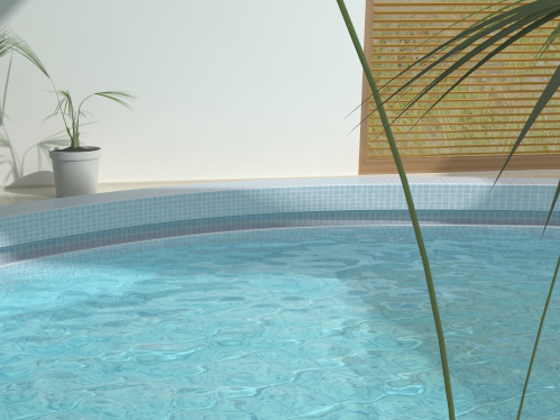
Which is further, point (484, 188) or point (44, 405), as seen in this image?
point (484, 188)

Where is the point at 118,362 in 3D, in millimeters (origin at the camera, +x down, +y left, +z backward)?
(738, 784, -4759)

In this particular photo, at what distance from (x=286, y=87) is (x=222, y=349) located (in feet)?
12.9

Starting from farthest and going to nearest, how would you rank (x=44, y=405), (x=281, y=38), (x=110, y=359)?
(x=281, y=38) → (x=110, y=359) → (x=44, y=405)

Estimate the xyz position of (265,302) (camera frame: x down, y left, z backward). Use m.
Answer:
(0.54, 0.09, -5.84)

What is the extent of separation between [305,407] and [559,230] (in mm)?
4292

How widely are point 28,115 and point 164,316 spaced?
318cm

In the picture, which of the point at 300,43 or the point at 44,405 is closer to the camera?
the point at 44,405

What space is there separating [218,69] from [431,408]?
4651mm

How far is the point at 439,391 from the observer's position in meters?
4.50

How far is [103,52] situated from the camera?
8.08m

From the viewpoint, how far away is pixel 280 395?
4.38m

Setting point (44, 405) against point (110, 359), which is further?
point (110, 359)

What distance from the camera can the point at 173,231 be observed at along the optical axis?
761cm

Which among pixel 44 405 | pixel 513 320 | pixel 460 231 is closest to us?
pixel 44 405

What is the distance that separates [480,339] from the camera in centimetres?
525

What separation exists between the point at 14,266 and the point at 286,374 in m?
2.67

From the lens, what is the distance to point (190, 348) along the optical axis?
4.99 m

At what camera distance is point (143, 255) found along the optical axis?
6947 mm

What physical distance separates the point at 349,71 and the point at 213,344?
4083mm

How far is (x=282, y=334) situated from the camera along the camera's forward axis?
207 inches

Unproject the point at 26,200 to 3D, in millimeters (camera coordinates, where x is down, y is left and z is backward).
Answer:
(-79, 1953, -7564)

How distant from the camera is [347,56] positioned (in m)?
8.56
